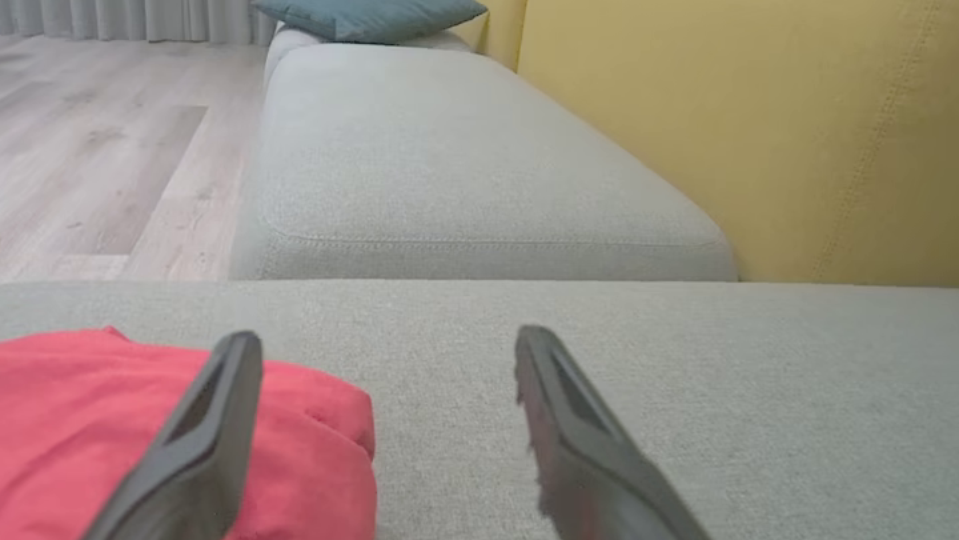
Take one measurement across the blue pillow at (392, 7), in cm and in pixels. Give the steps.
Actual size ~ 62.9 cm
Edges: (256, 7), (484, 7)
Apparent size = 484 - 256 = 228 px
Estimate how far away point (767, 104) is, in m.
0.736
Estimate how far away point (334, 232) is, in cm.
66.1
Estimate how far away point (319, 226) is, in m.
0.668
